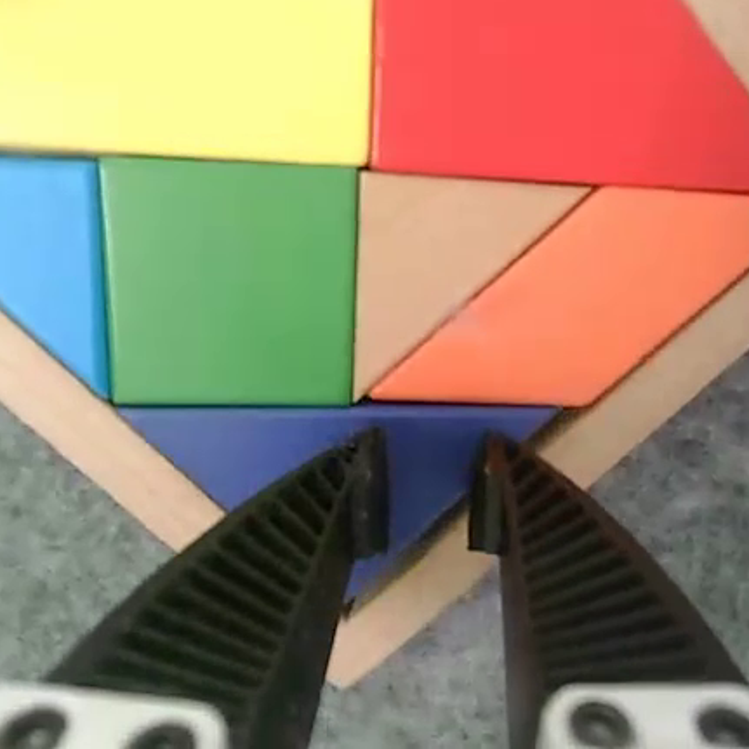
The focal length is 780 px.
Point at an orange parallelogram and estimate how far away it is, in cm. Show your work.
Position in the image: (598, 296)
Edge pixels: (541, 238), (643, 357)
Size in the image = √((643 - 541)² + (357 - 238)²) = 157 px
Real size ≈ 2.5 cm
Depth = focal length × real size / size in the image = 780 × 2.5 / 157 = 12.4 cm
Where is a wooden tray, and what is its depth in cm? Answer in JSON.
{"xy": [685, 350], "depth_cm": 12.2}
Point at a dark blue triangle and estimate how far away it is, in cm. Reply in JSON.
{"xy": [242, 440], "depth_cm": 11.8}
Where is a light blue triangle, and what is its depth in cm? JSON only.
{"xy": [7, 245], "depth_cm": 10.7}
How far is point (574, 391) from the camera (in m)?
0.12
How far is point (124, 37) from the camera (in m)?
0.10
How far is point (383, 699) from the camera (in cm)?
13.9
